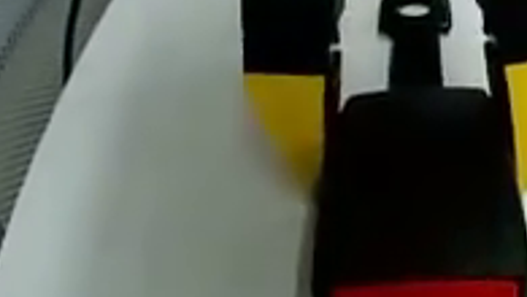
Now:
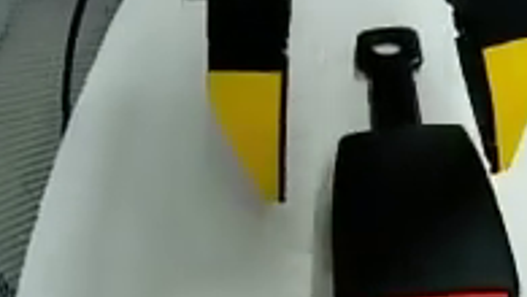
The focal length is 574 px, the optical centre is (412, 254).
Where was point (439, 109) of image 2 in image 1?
[463, 74]
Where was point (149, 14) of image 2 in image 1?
out of view
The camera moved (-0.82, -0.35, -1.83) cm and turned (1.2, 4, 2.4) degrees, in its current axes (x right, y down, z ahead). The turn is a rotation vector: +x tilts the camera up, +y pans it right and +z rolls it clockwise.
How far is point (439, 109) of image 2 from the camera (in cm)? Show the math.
Same point in image 1: (463, 74)
Lens distortion: too large to triangulate
Depth by eye ≈ 21.5 cm
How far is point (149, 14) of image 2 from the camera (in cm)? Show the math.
Same point in image 1: out of view, so can't triangulate
Depth by eye ≈ 26.1 cm
